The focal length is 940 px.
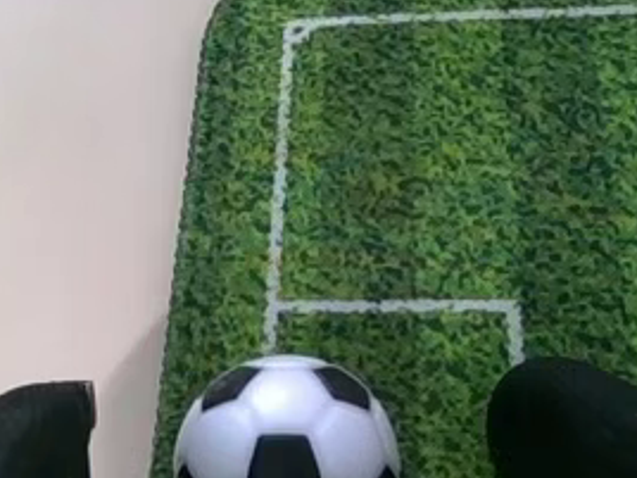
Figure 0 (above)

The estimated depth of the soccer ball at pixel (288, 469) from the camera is 3 inches.
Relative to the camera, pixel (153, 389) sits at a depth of 4 inches.
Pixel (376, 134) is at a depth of 5 inches.
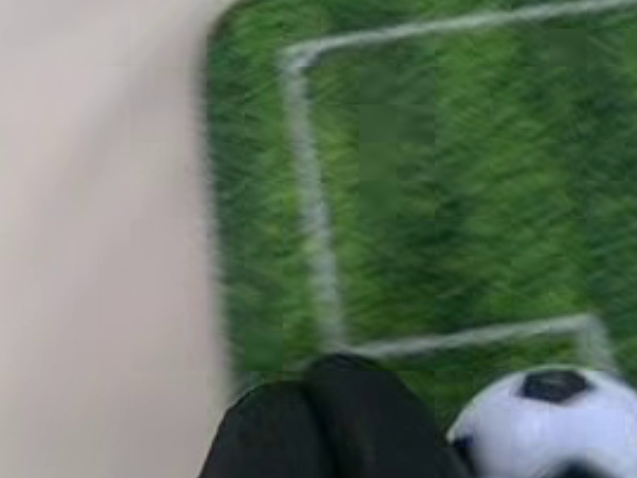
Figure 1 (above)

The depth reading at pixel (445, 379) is 4 inches.
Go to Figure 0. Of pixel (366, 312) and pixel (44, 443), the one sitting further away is pixel (366, 312).
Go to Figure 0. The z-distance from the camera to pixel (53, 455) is 3 inches.
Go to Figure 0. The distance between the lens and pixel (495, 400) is 4 inches.
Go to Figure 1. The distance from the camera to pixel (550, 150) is 5 inches.
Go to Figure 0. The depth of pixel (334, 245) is 5 inches.
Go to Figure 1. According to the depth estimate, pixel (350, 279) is 4 inches from the camera.
